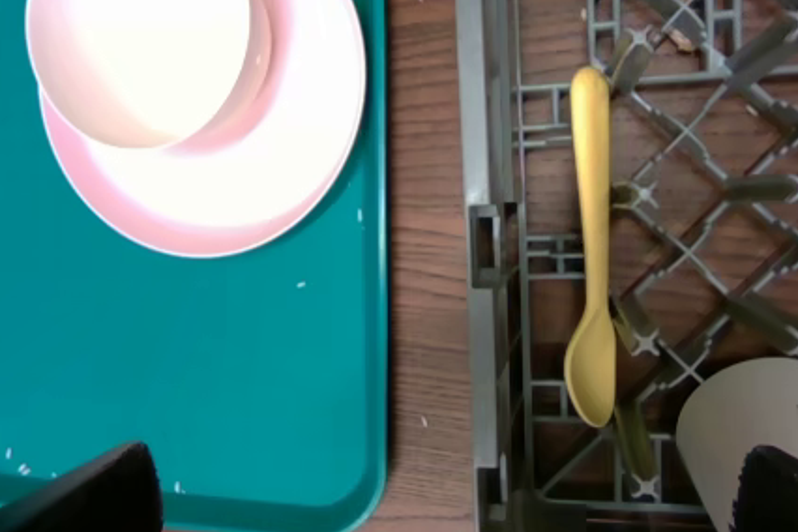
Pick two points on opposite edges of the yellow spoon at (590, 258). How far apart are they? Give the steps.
Physical span ≈ 14.6 cm
Opposite edges: (590, 68), (590, 424)
Apparent span = 424 - 68 = 356 px
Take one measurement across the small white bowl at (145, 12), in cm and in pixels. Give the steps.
Physical span ≈ 11.6 cm
Opposite edges: (27, 33), (266, 33)
Apparent span = 266 - 27 = 239 px
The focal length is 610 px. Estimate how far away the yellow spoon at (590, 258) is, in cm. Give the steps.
Depth = focal length · physical span / apparent span = 610 · 14.6 / 356 = 25.0 cm
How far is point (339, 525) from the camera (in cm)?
32.9
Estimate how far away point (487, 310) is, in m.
0.21
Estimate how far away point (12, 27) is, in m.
0.35
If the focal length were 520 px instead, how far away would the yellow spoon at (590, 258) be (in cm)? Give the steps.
Depth = focal length · physical span / apparent span = 520 · 14.6 / 356 = 21.3 cm
